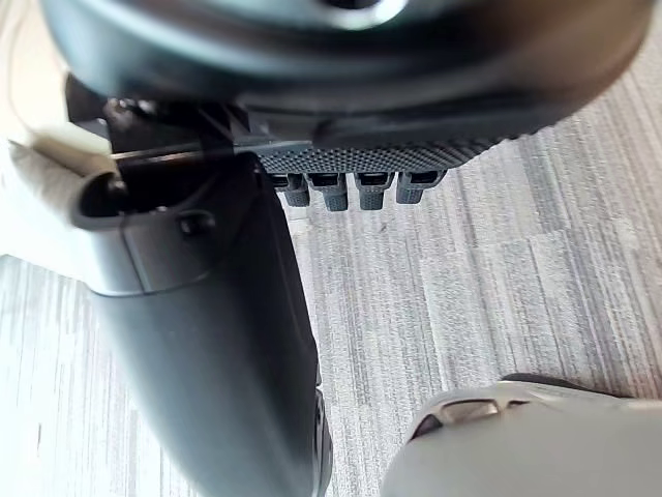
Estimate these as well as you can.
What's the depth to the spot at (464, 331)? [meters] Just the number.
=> 0.559
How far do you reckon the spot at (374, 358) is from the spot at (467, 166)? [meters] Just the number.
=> 0.417
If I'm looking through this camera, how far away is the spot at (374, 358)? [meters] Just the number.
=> 0.619
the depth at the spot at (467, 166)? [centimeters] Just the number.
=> 60.9
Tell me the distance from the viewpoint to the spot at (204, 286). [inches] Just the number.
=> 1.9
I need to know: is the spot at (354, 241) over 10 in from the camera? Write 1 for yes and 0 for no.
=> 1
